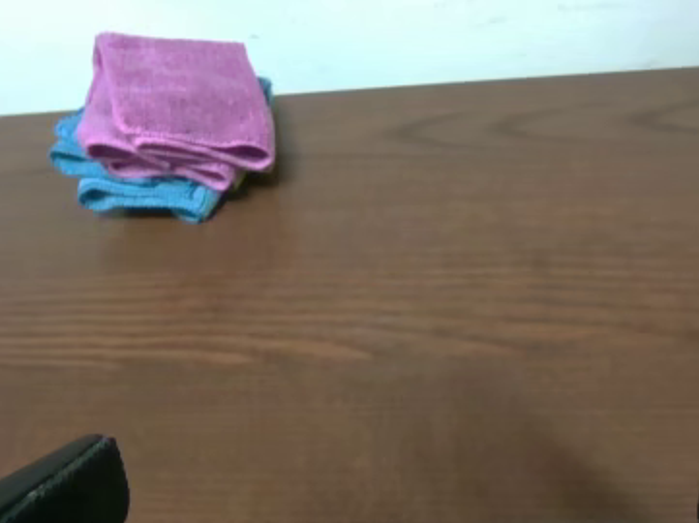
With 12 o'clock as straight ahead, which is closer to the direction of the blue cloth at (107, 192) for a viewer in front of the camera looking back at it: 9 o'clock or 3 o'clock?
3 o'clock
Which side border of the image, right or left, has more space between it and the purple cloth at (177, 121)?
right
